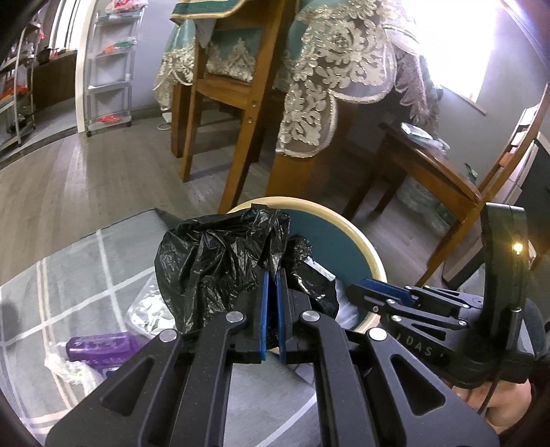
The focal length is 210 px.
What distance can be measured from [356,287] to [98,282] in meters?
0.300

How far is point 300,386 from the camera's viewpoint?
7.03 inches

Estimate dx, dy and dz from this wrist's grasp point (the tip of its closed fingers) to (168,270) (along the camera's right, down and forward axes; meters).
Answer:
(-0.071, -0.004, 0.000)

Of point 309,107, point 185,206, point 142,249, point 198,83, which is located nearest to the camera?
point 142,249

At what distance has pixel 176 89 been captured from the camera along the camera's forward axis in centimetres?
67.7

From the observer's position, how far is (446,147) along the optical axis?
86.5 cm

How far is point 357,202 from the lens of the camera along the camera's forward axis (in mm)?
681

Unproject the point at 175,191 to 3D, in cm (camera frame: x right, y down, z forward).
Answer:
(-35.8, -12.4, 71.4)

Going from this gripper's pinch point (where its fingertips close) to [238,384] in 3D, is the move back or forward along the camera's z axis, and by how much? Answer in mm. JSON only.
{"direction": "forward", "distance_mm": 38}

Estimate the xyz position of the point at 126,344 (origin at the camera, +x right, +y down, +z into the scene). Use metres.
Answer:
(-0.140, 0.114, 0.143)

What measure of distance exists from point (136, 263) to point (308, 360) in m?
0.257

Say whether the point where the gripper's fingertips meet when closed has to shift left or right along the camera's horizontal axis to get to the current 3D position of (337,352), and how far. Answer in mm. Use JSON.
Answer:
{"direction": "right", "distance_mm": 21}

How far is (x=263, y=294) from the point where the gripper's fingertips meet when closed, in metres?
0.039

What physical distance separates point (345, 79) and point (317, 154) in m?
0.150

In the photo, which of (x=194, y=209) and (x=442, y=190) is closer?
(x=442, y=190)

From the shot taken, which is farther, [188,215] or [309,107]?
[188,215]

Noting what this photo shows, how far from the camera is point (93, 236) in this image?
0.237 meters

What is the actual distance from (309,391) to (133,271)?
0.255m

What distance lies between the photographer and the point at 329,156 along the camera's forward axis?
40.2 cm

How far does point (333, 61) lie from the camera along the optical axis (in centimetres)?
25.3

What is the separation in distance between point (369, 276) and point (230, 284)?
0.257m

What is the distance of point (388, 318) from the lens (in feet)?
0.383

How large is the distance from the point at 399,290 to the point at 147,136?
4.340 feet

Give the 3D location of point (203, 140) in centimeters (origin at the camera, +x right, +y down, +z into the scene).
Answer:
(-39.1, -48.1, 108.4)

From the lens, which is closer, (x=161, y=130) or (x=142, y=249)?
(x=142, y=249)

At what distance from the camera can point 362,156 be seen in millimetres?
1441

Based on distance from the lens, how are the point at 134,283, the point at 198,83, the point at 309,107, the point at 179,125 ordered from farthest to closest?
1. the point at 179,125
2. the point at 198,83
3. the point at 309,107
4. the point at 134,283
